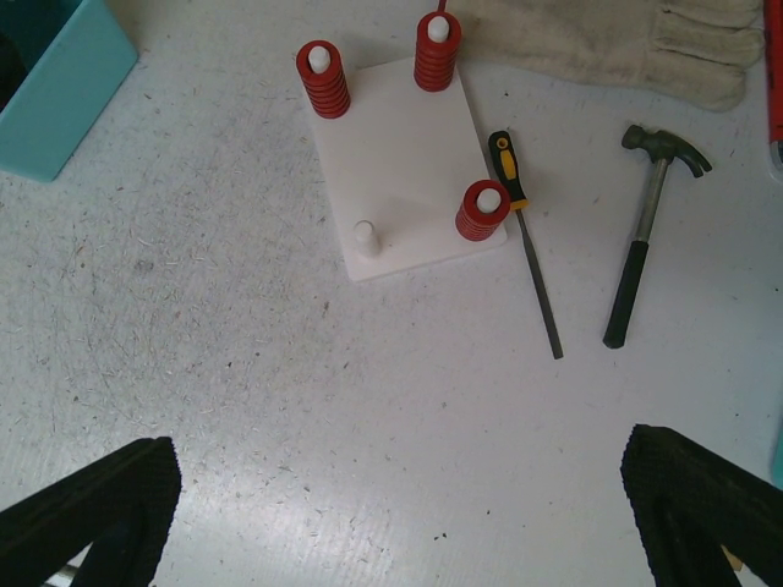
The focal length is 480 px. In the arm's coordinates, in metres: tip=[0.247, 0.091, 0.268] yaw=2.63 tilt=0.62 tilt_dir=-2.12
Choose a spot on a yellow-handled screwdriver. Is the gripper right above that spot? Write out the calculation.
Yellow-handled screwdriver: pixel (502, 149)
Spot straight below the gripper: (386, 389)
Gap right in the image ≈ 0.086 m
Gap up in the image ≈ 0.177 m
Image right, in the arm's axes = (cos(yaw), sin(yaw)) = (cos(2.63), sin(2.63)) = (-0.872, 0.490)
Image up, in the arm's axes = (-sin(yaw), cos(yaw)) = (-0.490, -0.872)
Move = gap right × image right + gap up × image up = 0.086 × (-0.872, 0.490) + 0.177 × (-0.490, -0.872) = (-0.162, -0.112) m
Target = tip + move = (0.247, 0.091) + (-0.162, -0.112) = (0.085, -0.021) m
Length of the move = √((-0.162)² + (-0.112)²) = 0.197 m
Lined up (within 0.02 m)? 0.197 ≥ 0.02, so no
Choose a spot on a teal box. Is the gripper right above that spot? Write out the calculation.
Teal box: pixel (77, 54)
Spot straight below the gripper: (386, 389)
Gap right in the image ≈ -0.217 m
Gap up in the image ≈ 0.233 m
Image right, in the arm's axes = (cos(yaw), sin(yaw)) = (cos(2.63), sin(2.63)) = (-0.872, 0.490)
Image up, in the arm's axes = (-sin(yaw), cos(yaw)) = (-0.490, -0.872)
Move = gap right × image right + gap up × image up = -0.217 × (-0.872, 0.490) + 0.233 × (-0.490, -0.872) = (0.075, -0.310) m
Target = tip + move = (0.247, 0.091) + (0.075, -0.310) = (0.322, -0.219) m
Length of the move = √(0.075² + (-0.310)²) = 0.319 m
Lined up (within 0.02 m)? 0.319 ≥ 0.02, so no
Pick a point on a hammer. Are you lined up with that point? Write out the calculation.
Hammer: pixel (664, 147)
Spot straight below the gripper: (386, 389)
Gap right in the image ≈ 0.209 m
Gap up in the image ≈ 0.178 m
Image right, in the arm's axes = (cos(yaw), sin(yaw)) = (cos(2.63), sin(2.63)) = (-0.872, 0.490)
Image up, in the arm's axes = (-sin(yaw), cos(yaw)) = (-0.490, -0.872)
Move = gap right × image right + gap up × image up = 0.209 × (-0.872, 0.490) + 0.178 × (-0.490, -0.872) = (-0.269, -0.053) m
Target = tip + move = (0.247, 0.091) + (-0.269, -0.053) = (-0.022, 0.038) m
Length of the move = √((-0.269)² + (-0.053)²) = 0.274 m
Lined up (within 0.02 m)? 0.274 ≥ 0.02, so no
